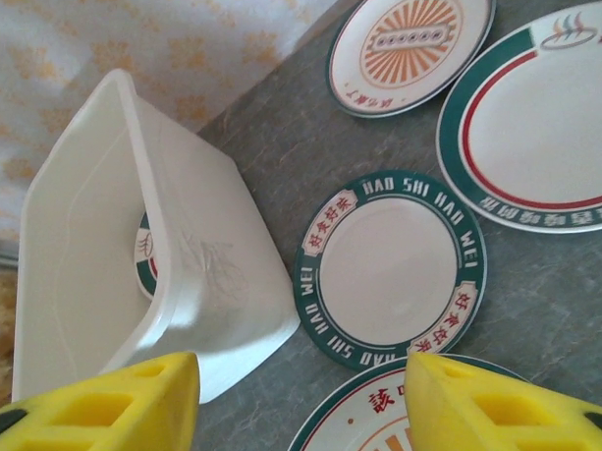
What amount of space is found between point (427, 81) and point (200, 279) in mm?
278

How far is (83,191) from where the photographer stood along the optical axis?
501 mm

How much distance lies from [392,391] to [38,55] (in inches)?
21.52

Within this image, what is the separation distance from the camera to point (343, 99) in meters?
0.420

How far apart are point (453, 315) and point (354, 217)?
0.429 feet

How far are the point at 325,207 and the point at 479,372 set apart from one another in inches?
12.36

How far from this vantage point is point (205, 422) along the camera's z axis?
1.405 feet

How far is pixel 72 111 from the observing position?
546mm

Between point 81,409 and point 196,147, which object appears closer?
point 81,409

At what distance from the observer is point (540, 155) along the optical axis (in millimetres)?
290

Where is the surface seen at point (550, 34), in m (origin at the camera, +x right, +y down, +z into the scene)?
(0.199, -0.152, 0.304)

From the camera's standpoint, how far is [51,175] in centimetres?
47.1

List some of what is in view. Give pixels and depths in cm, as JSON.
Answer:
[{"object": "teal-and-red plate", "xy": [533, 131], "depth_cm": 29.8}, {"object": "lettered plate", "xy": [391, 268], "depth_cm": 33.8}, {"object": "bin", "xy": [209, 278], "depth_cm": 28.9}]

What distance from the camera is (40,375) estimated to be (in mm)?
350

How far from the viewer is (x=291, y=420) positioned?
36.3 cm

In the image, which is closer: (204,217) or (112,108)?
(204,217)

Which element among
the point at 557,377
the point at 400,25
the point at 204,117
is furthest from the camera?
the point at 204,117

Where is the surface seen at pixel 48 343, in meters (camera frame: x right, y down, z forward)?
(-0.250, 0.116, 0.376)
